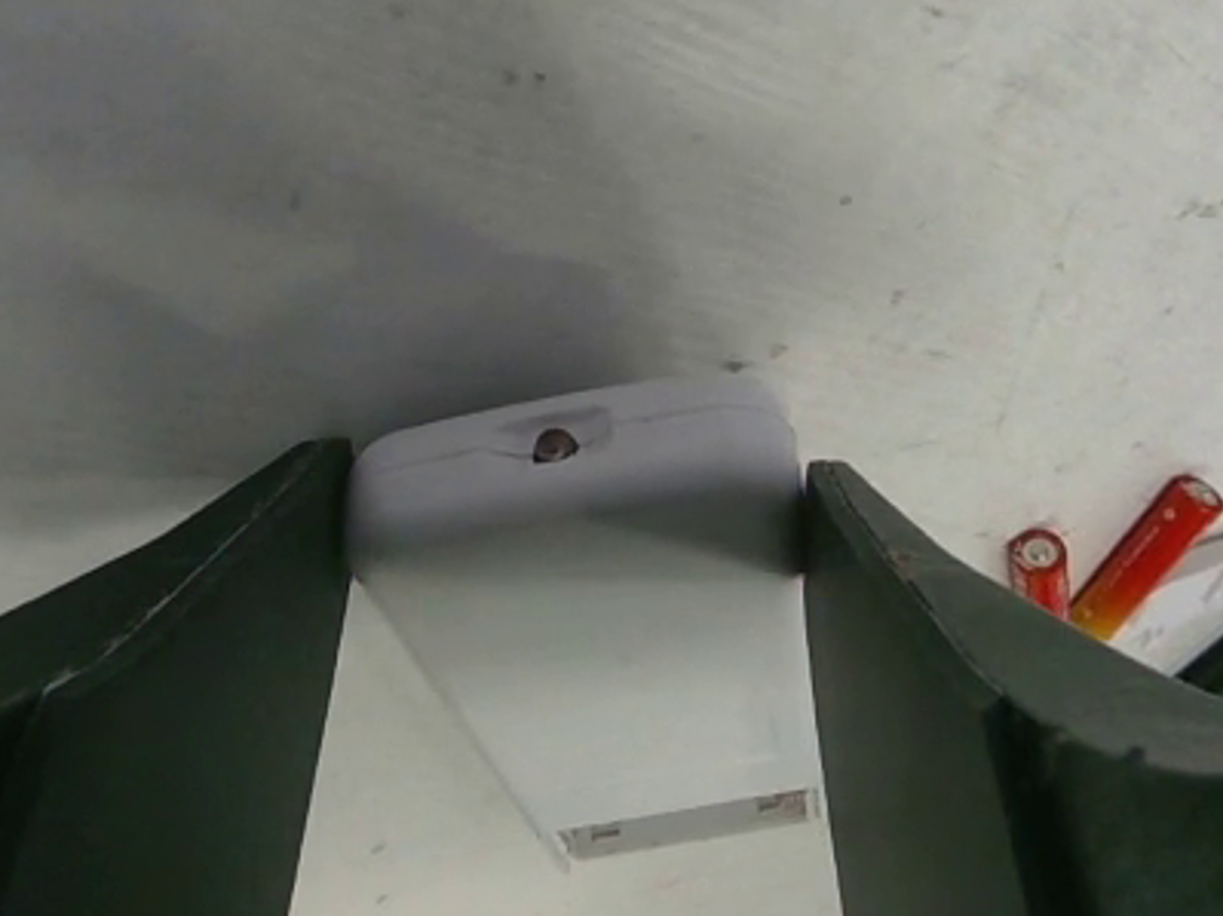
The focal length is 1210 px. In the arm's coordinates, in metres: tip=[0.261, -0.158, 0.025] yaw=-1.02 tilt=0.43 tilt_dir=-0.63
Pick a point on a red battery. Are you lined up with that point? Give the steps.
Red battery: at (1187, 503)
Going straight down, the gripper lands at: (572, 480)
Offset right in the picture ≈ 0.133 m
Offset up in the picture ≈ -0.071 m
Picture right, in the arm's axes = (cos(yaw), sin(yaw)) = (cos(-1.02), sin(-1.02)) = (0.523, -0.852)
Picture up, in the arm's axes = (-sin(yaw), cos(yaw)) = (0.852, 0.523)
Move = offset right × picture right + offset up × picture up = 0.133 × (0.523, -0.852) + (-0.071) × (0.852, 0.523) = (0.009, -0.150) m
Goal = tip + move = (0.261, -0.158) + (0.009, -0.150) = (0.270, -0.308) m
Length of the move = √(0.009² + (-0.150)²) = 0.150 m
Lined up (within 0.02 m)? 0.150 ≥ 0.02, so no
